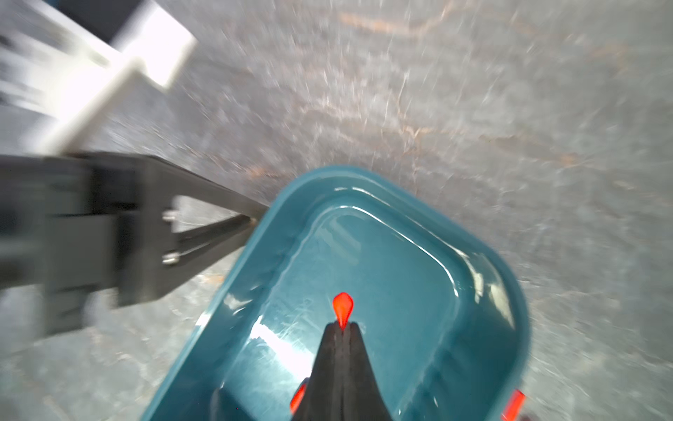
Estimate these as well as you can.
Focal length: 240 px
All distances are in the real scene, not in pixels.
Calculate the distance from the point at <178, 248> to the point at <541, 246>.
Estimated: 25.9 cm.
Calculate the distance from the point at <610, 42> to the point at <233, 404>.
Estimated: 43.5 cm.
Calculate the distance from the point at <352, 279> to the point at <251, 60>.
Estimated: 22.6 cm.
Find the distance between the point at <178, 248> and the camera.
Depth: 12.7 cm.
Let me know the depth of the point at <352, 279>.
Roughly 20.2 cm from the viewpoint.
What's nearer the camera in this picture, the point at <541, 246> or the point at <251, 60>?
The point at <541, 246> is closer to the camera.
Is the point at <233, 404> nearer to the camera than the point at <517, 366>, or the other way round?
The closer one is the point at <517, 366>.
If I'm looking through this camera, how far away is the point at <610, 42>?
The depth is 20.3 cm.
